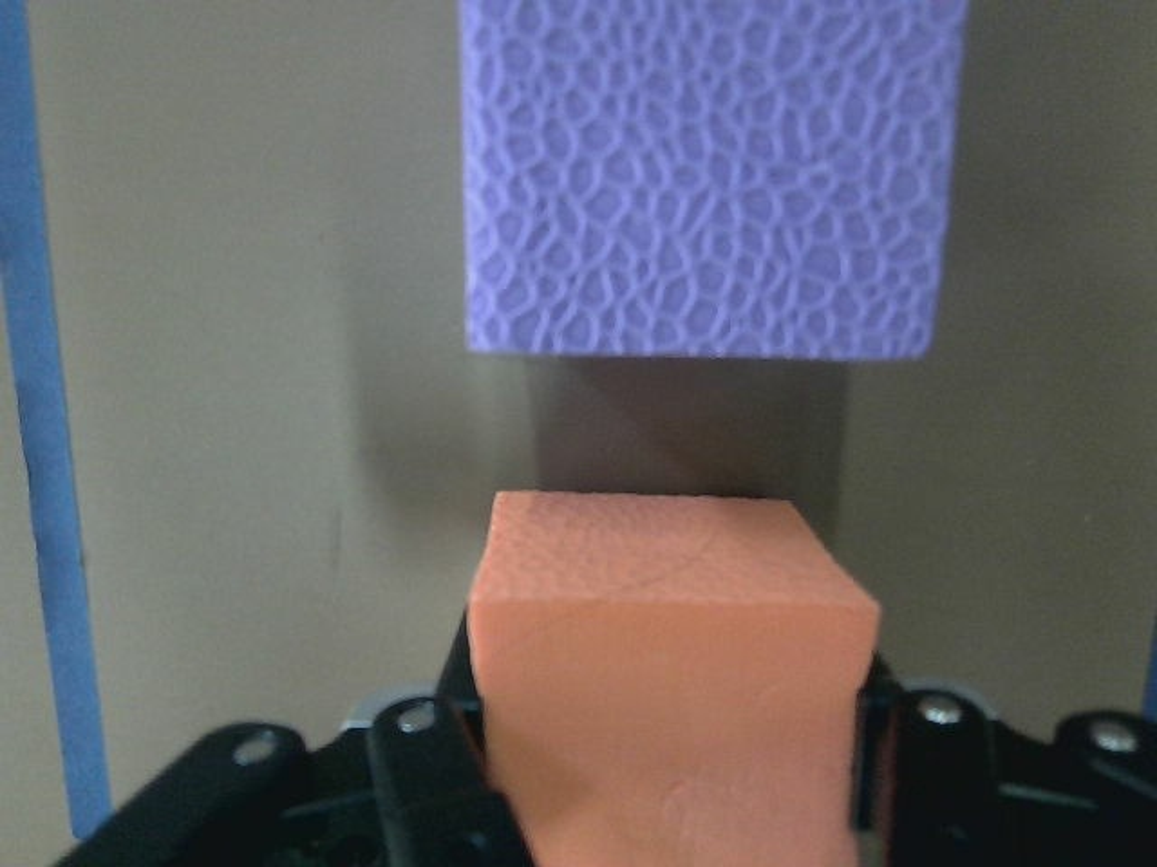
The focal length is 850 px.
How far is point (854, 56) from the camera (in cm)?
9.7
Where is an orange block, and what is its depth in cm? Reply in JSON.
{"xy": [673, 645], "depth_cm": 12.0}
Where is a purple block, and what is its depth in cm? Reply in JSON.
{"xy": [709, 179], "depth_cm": 10.0}
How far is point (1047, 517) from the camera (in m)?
0.18
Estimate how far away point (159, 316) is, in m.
0.17
